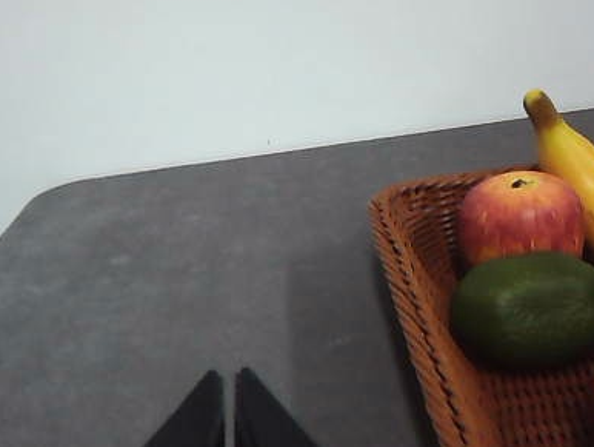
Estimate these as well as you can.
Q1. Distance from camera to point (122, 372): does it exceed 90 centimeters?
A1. nope

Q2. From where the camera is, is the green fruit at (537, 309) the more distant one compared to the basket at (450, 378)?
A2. yep

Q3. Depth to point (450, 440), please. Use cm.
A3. 26.2 centimeters

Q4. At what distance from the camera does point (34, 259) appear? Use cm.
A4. 58.3 centimeters

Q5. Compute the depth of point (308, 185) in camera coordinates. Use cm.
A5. 66.0 centimeters

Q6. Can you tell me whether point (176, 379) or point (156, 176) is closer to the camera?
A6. point (176, 379)

